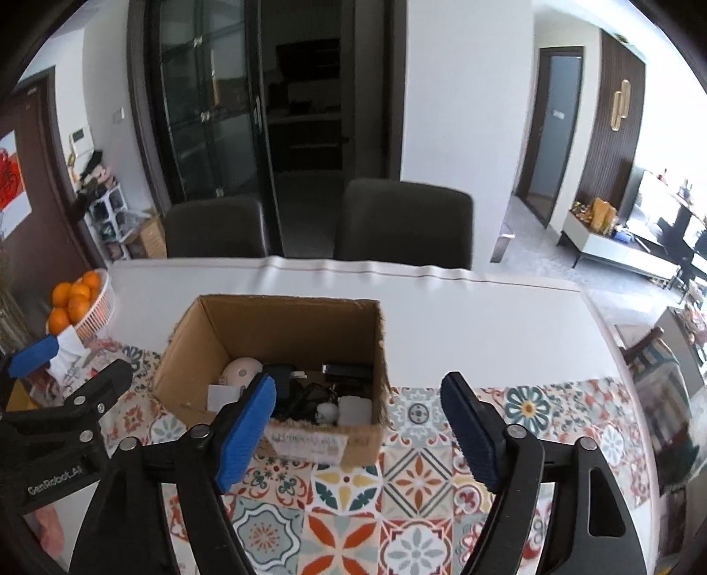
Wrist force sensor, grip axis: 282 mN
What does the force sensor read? 282 mN
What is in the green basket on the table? The basket is white, not green, and it holds orange fruit.
How far is the open cardboard box at (283, 327) from where the picture was taken in inches? Answer in JSON. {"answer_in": 13.1}
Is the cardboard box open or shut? Open, with items inside
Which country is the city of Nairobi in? Nairobi is in Kenya.
Need the farther of the spot at (329, 412) and pixel (539, 240) from the camera. Answer in JSON. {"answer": "pixel (539, 240)"}
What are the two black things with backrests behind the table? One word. Chairs
